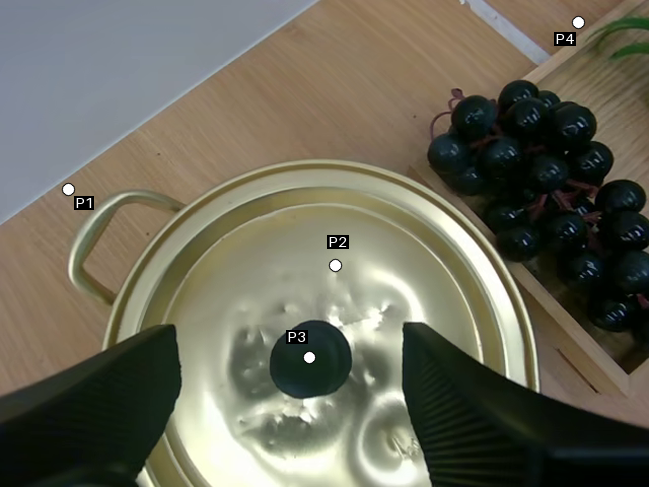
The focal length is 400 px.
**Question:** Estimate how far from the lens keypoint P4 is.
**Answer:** Around 26.8 cm

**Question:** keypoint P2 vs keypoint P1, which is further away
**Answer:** Keypoint P1

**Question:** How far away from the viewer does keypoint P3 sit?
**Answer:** Around 12.8 cm

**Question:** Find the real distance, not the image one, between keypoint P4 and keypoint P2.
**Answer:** Around 25.3 cm

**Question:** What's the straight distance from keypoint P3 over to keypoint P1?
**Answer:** Around 22.7 cm

